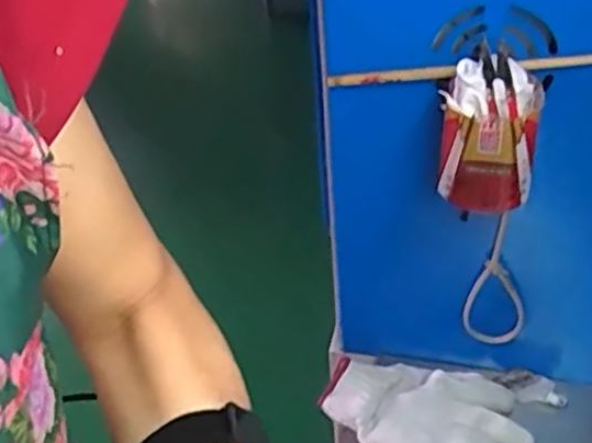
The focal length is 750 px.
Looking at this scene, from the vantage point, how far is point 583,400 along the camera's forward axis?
2.401ft

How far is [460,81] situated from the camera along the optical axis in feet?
1.73

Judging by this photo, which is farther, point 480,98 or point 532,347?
point 532,347

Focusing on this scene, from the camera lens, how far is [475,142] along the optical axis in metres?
0.52

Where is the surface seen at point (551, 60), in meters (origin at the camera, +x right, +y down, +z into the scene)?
(0.183, -0.115, 0.548)

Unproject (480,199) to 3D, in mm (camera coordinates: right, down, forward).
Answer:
(134, -16, 555)

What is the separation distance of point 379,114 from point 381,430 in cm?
28.8

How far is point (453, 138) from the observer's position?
541 millimetres

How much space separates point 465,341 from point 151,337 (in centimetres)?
46.1

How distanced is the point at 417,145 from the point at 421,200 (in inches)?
2.44

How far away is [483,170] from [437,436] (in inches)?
10.59

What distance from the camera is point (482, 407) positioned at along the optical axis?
700mm

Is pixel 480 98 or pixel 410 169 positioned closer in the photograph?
pixel 480 98

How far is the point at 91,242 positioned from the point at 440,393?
1.484 feet

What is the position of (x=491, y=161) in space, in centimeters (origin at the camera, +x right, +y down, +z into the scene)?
(13.6, -4.2, 53.2)

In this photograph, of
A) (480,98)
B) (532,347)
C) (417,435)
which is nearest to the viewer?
(480,98)

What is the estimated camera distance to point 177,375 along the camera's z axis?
36.7cm

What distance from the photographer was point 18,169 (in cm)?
24.2

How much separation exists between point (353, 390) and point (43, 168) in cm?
51.7

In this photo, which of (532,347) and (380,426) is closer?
(380,426)

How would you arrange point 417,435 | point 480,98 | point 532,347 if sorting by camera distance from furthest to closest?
1. point 532,347
2. point 417,435
3. point 480,98

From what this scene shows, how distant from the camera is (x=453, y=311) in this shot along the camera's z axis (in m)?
0.75

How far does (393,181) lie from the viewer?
2.394 ft
